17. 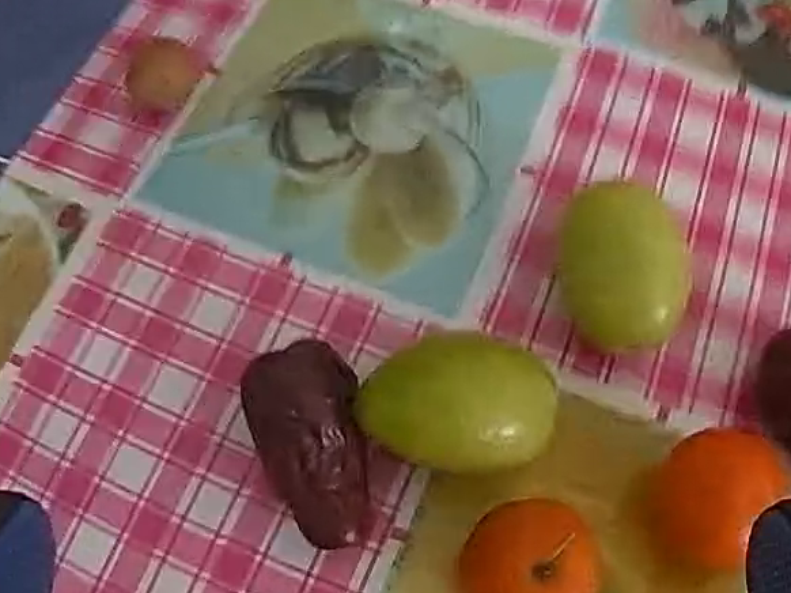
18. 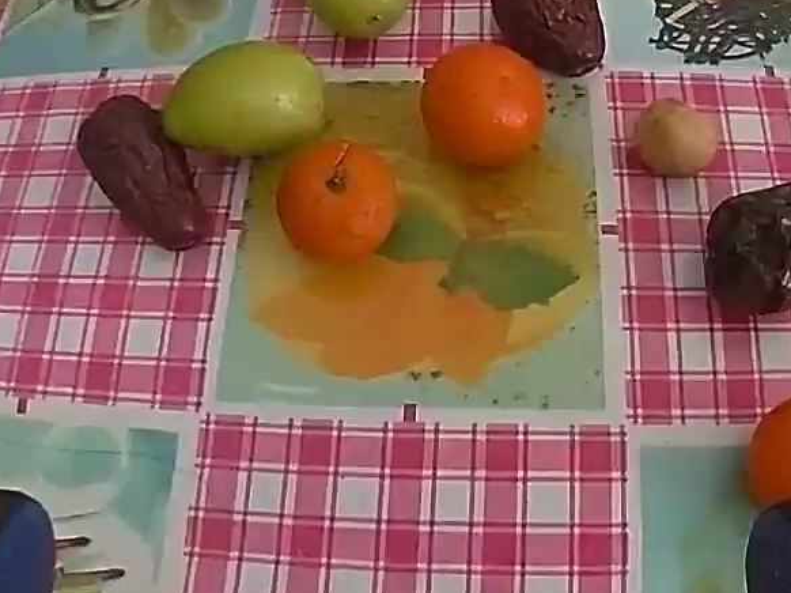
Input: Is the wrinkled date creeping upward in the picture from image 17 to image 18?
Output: Yes
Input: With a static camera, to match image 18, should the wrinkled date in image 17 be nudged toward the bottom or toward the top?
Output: Toward the top
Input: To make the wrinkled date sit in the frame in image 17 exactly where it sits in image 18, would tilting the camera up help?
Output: No
